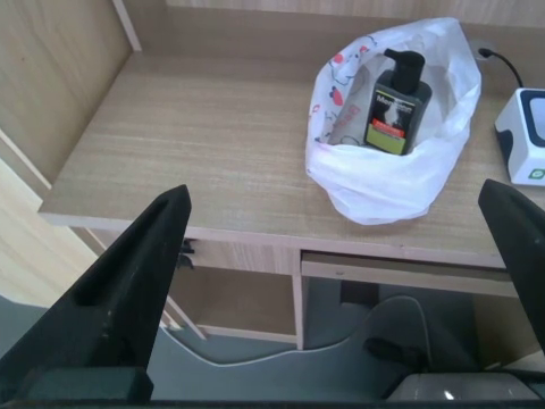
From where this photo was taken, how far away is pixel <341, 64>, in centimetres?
54.0
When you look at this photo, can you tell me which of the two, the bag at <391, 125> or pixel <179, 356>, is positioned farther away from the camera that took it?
pixel <179, 356>
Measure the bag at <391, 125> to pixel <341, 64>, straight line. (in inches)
5.5
